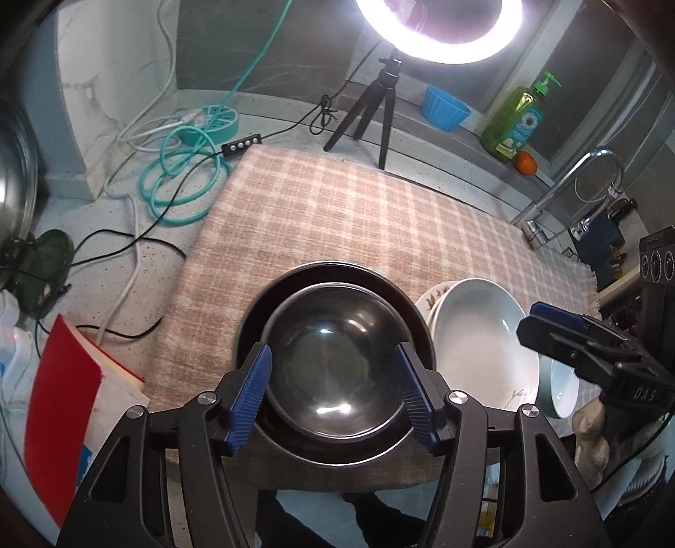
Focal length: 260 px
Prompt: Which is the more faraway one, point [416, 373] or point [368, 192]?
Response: Point [368, 192].

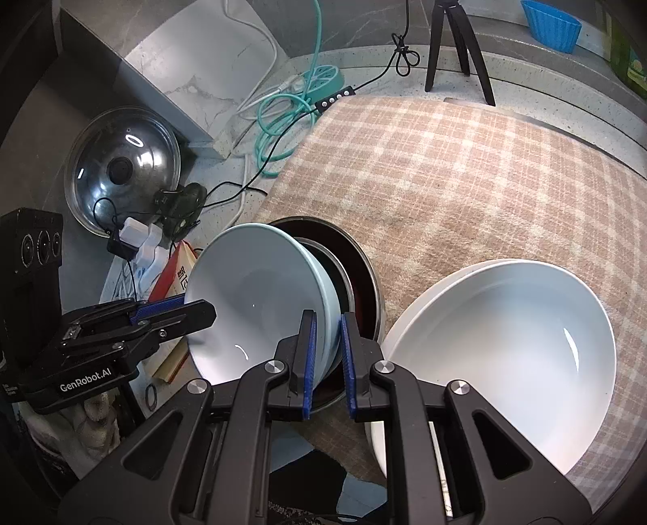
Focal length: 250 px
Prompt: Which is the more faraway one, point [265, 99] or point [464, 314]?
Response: Point [265, 99].

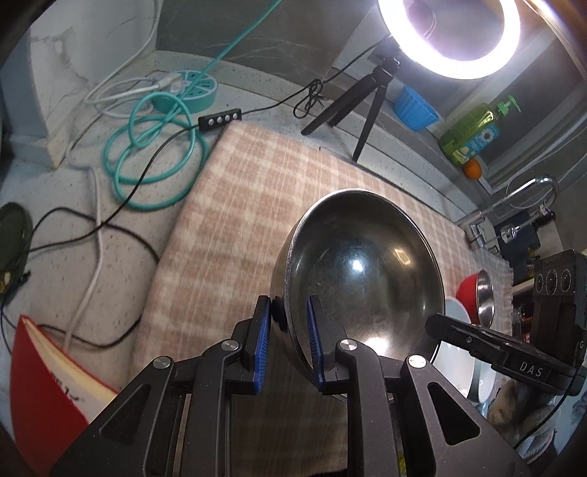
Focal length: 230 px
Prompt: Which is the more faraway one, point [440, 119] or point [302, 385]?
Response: Point [440, 119].

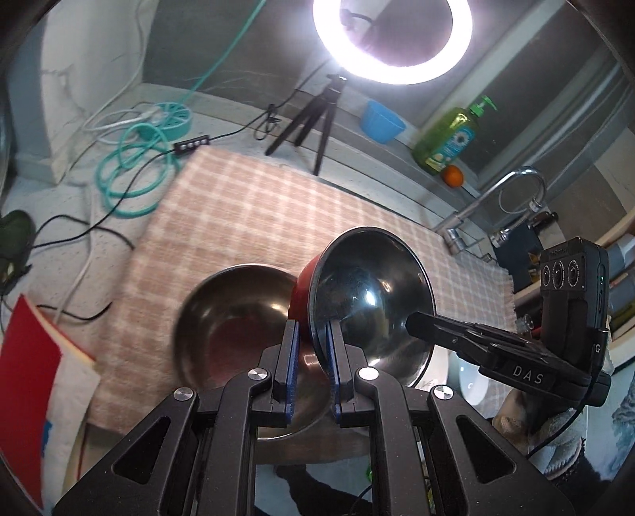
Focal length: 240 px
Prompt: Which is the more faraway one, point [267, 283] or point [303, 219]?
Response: Point [303, 219].

